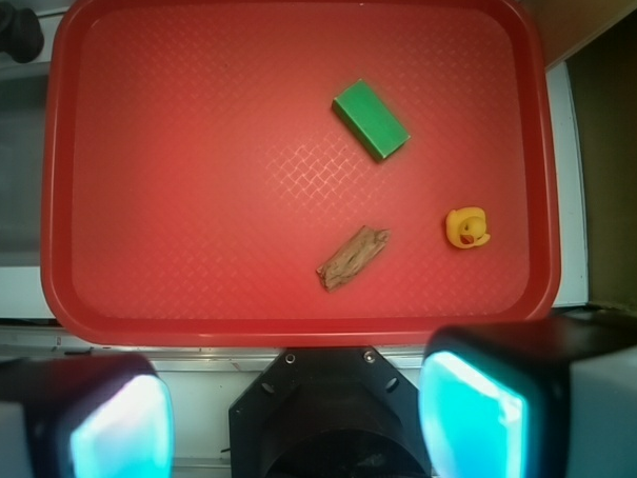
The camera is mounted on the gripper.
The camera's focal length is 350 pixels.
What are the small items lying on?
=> A red plastic tray
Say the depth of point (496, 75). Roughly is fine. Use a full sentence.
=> In this image, the depth of point (496, 75) is roughly 301 mm.
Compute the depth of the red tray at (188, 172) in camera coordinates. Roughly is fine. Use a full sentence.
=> From the lens, the red tray at (188, 172) is about 266 mm away.
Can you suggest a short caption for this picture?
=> Three little objects, seen from above
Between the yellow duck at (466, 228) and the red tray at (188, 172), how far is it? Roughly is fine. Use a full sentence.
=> The yellow duck at (466, 228) lies at a distance from the red tray at (188, 172) of about 221 mm.
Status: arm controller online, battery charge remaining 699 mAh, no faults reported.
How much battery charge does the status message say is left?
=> The status message says 699 mAh of charge remains.
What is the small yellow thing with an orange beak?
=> A toy duck
